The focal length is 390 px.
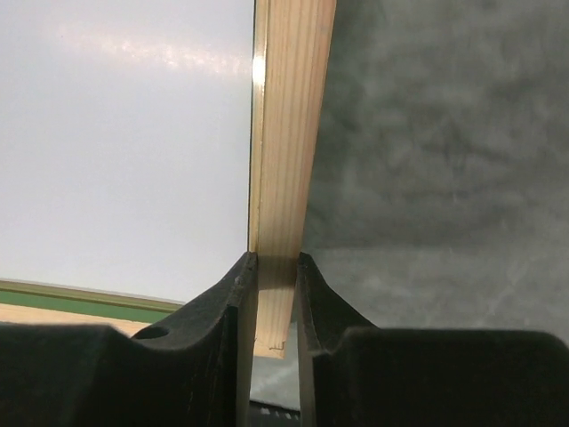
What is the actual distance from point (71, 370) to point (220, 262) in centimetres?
14.2

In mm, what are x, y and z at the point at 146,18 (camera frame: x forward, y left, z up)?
(112, 40, 57)

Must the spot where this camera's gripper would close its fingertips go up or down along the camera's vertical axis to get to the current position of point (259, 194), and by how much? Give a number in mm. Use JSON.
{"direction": "up", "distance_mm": 24}

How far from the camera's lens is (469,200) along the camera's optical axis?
13.8cm

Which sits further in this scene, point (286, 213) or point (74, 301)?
point (74, 301)

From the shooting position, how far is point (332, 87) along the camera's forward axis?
118 mm

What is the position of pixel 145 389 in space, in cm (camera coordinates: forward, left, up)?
(4.2, 1.5, -1.9)

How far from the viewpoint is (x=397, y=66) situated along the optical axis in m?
0.112

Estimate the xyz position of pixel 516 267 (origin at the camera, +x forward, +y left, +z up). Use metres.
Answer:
(0.156, -0.096, -0.022)

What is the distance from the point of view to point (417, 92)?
0.381 feet

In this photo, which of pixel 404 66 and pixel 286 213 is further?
pixel 286 213

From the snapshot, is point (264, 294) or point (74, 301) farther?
point (74, 301)

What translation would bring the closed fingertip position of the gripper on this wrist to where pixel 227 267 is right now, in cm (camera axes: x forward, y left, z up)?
(2.5, 2.3, -0.6)

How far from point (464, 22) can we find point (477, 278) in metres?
0.105

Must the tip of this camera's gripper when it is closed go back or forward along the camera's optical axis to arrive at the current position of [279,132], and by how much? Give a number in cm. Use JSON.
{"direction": "back", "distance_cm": 3.4}

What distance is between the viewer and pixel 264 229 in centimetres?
13.8

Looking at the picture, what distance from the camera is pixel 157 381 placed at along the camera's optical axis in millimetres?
46

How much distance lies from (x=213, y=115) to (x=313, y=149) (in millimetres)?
38

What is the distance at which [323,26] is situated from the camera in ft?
0.317

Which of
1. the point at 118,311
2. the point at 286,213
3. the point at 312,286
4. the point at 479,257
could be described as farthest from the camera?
the point at 118,311

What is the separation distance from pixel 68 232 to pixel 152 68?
9.1cm

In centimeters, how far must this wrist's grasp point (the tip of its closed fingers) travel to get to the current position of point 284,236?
1.5

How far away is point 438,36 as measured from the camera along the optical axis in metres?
0.106

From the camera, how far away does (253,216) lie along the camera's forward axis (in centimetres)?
14.3

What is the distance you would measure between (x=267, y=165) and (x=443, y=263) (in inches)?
3.45

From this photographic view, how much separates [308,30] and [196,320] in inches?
2.95

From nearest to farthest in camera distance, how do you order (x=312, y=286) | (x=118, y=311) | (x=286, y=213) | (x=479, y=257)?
(x=312, y=286), (x=286, y=213), (x=479, y=257), (x=118, y=311)
